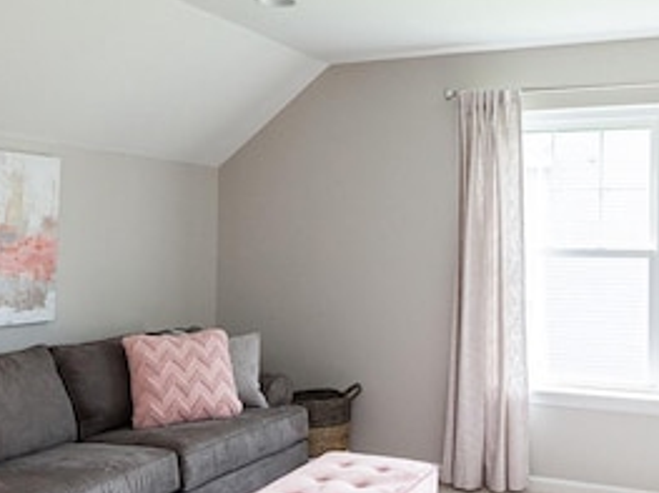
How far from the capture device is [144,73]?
4.01 metres

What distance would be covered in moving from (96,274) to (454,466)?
228 cm

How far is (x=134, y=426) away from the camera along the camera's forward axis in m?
3.86

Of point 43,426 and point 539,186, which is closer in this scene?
point 43,426

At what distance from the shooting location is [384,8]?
11.5 ft

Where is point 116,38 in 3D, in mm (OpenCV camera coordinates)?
(-951, -961, 3675)

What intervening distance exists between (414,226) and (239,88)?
1.30 meters

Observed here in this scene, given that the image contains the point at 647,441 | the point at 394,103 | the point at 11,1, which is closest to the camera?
the point at 11,1

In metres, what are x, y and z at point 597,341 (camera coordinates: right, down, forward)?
(1.49, 0.53, 4.02)

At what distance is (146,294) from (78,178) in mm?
815

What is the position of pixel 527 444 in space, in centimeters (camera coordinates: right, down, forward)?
(109, 108, 405)

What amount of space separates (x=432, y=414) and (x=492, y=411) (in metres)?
0.40

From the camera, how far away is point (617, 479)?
389cm

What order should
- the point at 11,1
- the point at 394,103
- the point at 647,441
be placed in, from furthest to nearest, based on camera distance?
1. the point at 394,103
2. the point at 647,441
3. the point at 11,1

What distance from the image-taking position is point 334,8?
11.7 ft

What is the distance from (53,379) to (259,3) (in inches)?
77.1

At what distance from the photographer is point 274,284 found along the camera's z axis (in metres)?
4.97

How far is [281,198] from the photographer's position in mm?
4956

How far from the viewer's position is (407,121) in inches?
175

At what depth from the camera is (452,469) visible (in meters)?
4.20

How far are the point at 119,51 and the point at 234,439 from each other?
1.90 meters

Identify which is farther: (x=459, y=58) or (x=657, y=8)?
(x=459, y=58)

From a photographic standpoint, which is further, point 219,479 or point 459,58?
point 459,58
